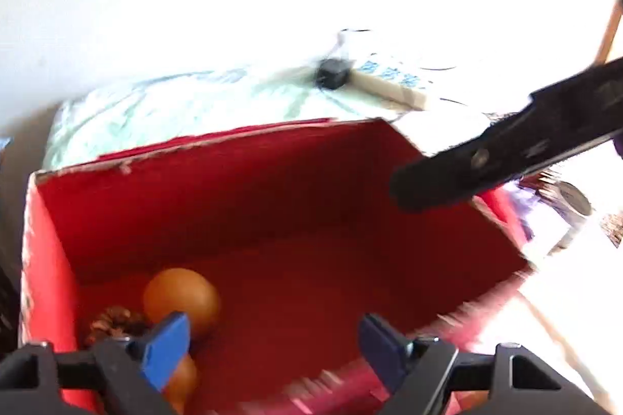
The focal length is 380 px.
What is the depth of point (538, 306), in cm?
32.2
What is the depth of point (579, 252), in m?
0.39
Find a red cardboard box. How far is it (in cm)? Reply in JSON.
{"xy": [285, 213], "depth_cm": 32.8}
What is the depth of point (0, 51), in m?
0.41
